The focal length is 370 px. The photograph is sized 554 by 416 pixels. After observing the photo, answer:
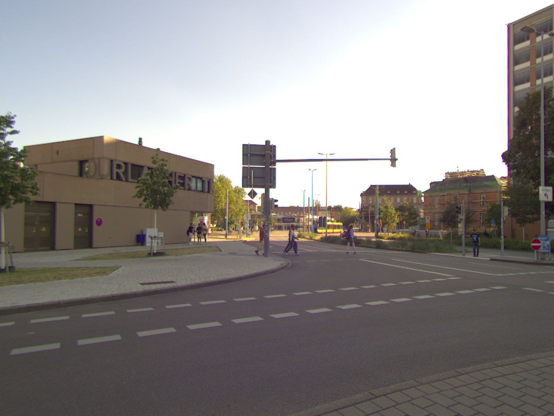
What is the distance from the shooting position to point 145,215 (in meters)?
29.7

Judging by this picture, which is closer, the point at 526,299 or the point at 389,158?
the point at 526,299

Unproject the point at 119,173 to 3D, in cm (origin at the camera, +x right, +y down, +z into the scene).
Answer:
(-1151, -237, 2761)

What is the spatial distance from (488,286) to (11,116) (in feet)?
56.6

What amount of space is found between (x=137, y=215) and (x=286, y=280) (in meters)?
22.0

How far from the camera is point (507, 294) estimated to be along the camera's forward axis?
784 centimetres

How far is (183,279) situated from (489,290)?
24.9ft

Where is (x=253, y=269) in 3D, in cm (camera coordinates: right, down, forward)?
(-78, 196, 1239)

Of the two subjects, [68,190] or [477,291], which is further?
[68,190]

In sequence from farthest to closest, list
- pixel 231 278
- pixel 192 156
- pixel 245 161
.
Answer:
1. pixel 192 156
2. pixel 245 161
3. pixel 231 278

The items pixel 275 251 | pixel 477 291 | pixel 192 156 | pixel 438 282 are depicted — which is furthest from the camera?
pixel 192 156

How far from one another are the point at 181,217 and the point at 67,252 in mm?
13776

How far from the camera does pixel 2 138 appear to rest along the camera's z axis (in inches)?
564

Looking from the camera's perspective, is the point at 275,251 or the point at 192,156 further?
the point at 192,156

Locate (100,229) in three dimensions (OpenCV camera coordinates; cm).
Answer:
(-1220, 145, 2610)

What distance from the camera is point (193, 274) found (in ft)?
35.6

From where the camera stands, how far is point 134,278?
1030cm

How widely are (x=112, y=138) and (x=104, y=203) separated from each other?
4548 mm

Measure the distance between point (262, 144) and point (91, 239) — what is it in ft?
44.9

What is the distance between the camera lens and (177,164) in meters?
33.2

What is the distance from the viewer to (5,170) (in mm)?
13796

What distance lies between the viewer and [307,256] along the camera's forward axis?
1850 centimetres

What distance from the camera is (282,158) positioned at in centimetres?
2083
